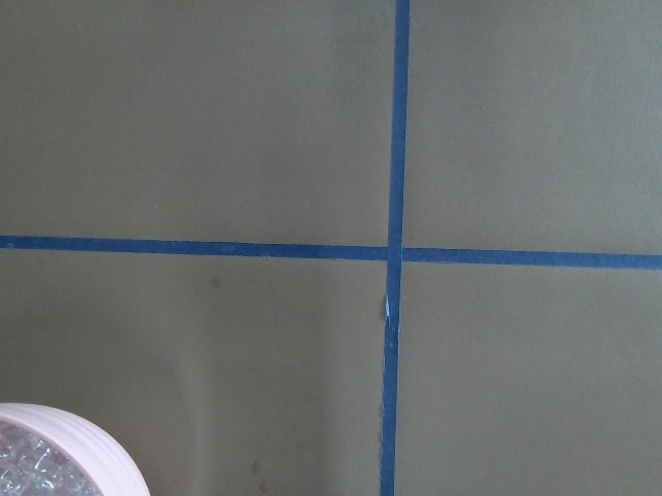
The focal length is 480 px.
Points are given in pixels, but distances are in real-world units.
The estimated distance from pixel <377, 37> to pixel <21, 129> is 11.0 inches.
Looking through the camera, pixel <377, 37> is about 13.7 inches away.
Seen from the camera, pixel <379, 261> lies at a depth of 13.4 inches.
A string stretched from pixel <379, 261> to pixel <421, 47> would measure 6.2 inches.
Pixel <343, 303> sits 13.5 inches from the camera.
